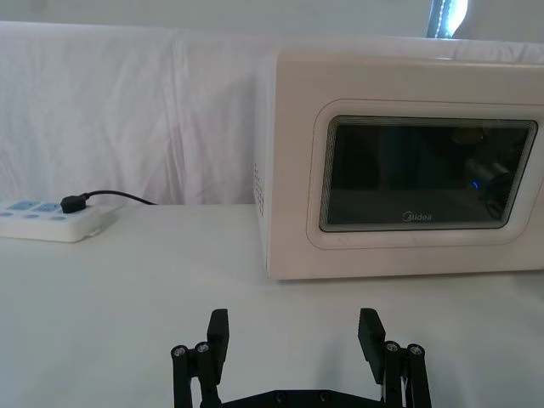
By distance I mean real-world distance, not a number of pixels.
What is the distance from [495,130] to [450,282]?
184mm

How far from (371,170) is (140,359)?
11.16 inches

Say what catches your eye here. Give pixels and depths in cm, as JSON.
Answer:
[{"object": "power strip", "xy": [47, 219], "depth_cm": 46.8}, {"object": "door", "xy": [374, 174], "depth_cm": 35.9}]

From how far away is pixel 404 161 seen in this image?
0.357 m

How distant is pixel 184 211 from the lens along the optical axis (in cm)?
59.5

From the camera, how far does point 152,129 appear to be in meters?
0.632

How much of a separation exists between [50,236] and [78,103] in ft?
0.875

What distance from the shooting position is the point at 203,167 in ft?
2.192

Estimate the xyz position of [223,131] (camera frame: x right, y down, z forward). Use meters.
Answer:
(-0.098, -0.140, 0.647)

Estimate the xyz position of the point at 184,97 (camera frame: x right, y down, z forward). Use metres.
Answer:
(-0.166, -0.196, 0.617)

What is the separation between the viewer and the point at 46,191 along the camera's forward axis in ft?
2.141

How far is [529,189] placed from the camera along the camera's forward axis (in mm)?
382

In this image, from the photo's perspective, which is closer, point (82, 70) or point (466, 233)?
point (466, 233)

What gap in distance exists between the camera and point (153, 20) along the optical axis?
752 millimetres

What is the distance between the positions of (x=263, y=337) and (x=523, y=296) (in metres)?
0.308

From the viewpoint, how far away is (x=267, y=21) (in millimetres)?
798

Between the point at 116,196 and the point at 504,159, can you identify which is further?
the point at 116,196

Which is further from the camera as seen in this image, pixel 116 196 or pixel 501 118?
pixel 116 196
